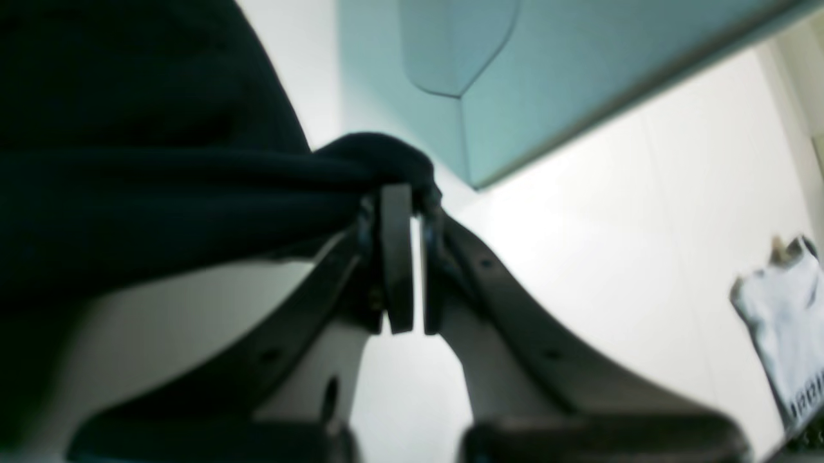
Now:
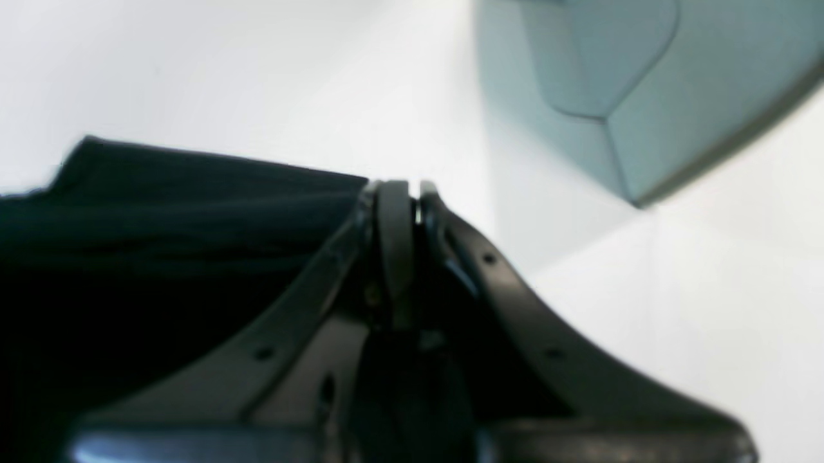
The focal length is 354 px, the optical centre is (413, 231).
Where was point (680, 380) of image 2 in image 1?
hidden
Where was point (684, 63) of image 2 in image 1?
[516, 67]
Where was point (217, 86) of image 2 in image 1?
out of view
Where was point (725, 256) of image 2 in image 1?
[542, 229]
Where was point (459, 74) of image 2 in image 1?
[312, 37]
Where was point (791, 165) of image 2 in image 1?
[615, 137]
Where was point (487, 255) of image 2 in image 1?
on the gripper
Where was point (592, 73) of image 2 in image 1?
[454, 42]
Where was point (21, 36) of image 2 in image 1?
out of view
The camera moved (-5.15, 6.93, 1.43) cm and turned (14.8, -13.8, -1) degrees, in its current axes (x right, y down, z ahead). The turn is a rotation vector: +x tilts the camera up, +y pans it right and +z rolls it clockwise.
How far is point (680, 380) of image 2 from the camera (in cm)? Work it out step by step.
Match in image 1: hidden, so can't triangulate
Depth by eye ~ 24.1 cm
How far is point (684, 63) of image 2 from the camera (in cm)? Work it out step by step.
Match in image 1: (516, 67)
Lens distortion: small
Corrected for the turn = (516, 67) rotated by (-14.8, 13.8, 1) degrees = (606, 160)
Parallax in y = 160 - 63 = 97 px
Pixels from centre = 160 - 231 = -71 px
Depth = (focal length * move down - pixels from centre * move ahead) / parallax = (354 * 6.93 - (-71) * 1.43) / 97 = (2453.22 - (-101.53)) / 97 = 2554.75 / 97 = 26.3 cm
